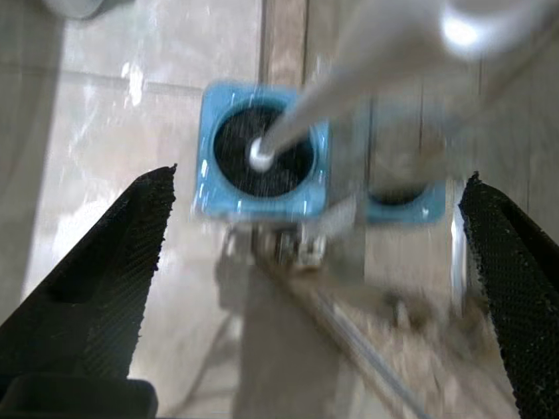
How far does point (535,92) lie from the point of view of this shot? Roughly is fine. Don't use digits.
fifty-nine centimetres
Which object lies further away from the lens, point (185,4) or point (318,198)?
point (185,4)
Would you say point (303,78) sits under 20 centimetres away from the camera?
no
